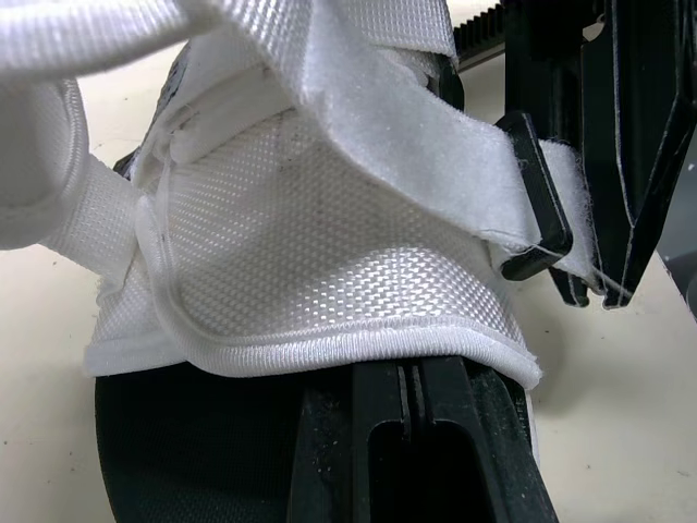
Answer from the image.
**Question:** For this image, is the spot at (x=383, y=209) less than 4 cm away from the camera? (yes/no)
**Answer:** No.

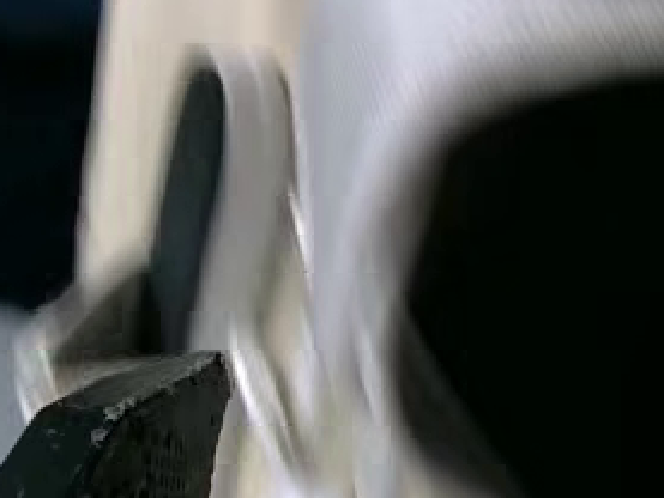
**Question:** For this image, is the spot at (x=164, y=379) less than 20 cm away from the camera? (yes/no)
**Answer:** Yes.

